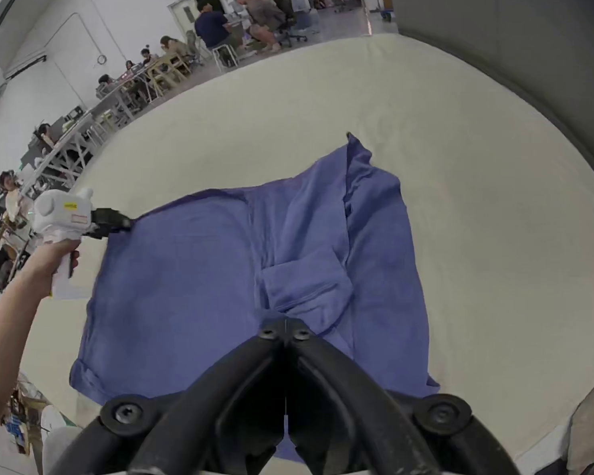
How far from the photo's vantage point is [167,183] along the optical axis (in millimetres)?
469

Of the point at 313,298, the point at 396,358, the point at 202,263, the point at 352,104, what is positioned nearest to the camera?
the point at 396,358

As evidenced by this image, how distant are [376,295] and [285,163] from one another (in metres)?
0.268

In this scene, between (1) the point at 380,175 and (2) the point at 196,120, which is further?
(2) the point at 196,120

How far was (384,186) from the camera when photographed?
0.268 m

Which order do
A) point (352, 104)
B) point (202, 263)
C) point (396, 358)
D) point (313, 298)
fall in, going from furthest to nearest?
1. point (352, 104)
2. point (202, 263)
3. point (313, 298)
4. point (396, 358)

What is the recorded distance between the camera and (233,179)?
0.401 m

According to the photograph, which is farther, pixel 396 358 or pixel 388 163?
pixel 388 163

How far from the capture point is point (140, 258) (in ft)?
1.175

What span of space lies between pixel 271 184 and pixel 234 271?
0.491 ft

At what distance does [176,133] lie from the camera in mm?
637

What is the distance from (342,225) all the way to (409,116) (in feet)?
0.981

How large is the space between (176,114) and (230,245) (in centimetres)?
80.7

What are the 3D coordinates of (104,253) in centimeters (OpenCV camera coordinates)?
(-44.4, 4.7, 40.5)

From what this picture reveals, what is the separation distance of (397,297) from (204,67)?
5859mm

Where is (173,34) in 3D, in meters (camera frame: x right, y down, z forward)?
(-3.376, -5.578, 3.946)

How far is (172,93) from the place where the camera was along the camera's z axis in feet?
10.973

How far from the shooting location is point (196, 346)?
247 mm

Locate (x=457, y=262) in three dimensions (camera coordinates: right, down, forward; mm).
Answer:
(184, 32, 220)

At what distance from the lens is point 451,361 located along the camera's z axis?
172 millimetres

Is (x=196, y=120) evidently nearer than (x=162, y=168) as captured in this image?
No

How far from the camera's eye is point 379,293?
222 mm

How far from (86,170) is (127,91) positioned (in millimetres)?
4071
